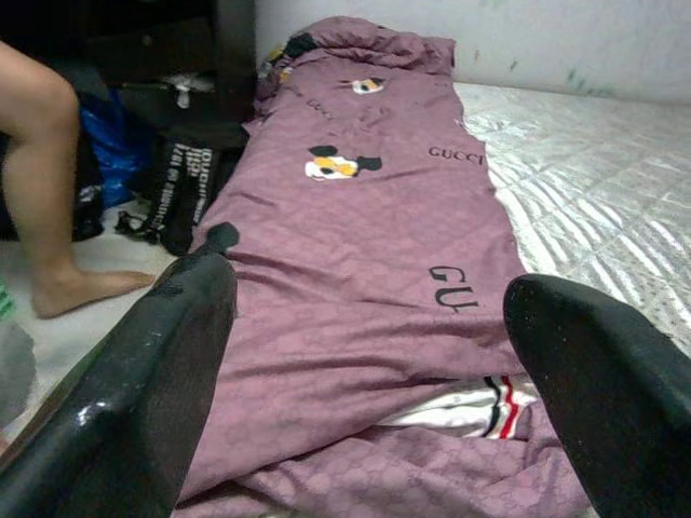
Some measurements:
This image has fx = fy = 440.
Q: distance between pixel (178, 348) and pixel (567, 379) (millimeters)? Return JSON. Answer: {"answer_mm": 67}
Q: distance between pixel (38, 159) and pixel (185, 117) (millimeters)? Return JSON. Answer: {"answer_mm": 383}
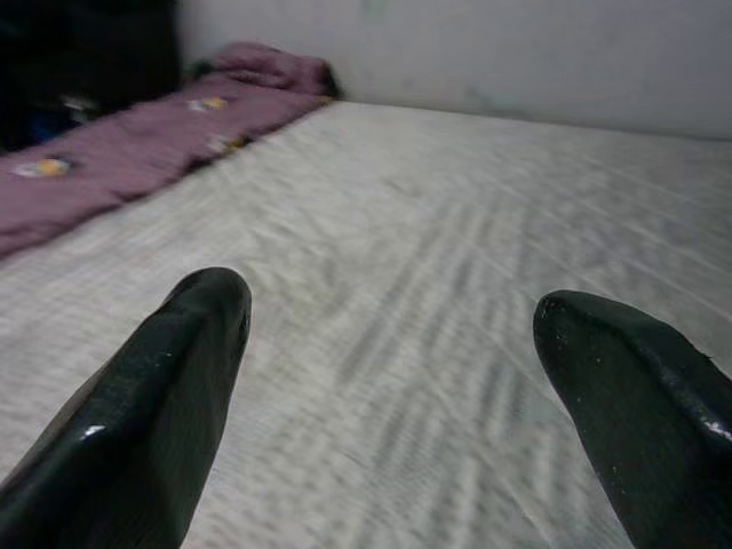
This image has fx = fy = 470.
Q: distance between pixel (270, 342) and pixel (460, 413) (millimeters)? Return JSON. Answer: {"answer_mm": 213}
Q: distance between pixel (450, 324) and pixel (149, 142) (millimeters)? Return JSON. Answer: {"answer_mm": 809}
